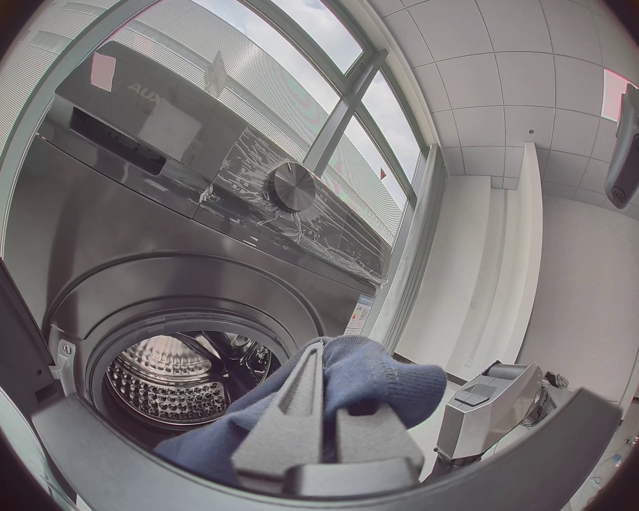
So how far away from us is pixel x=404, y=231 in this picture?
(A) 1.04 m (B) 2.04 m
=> (B)
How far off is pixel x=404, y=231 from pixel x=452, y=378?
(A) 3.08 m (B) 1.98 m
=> (B)
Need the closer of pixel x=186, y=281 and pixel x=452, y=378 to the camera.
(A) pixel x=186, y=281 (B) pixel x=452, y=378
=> (A)
